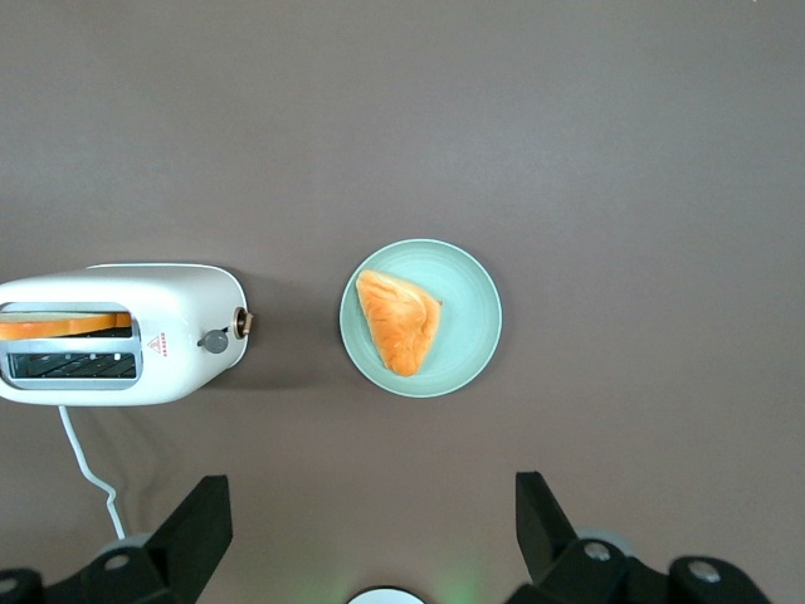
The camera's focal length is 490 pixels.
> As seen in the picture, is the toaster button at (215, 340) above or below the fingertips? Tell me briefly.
In the picture, the toaster button at (215, 340) is above the fingertips.
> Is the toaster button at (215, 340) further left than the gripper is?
yep
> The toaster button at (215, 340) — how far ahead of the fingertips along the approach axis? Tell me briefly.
The approach-axis offset between the TCP and the toaster button at (215, 340) is 0.329 metres.
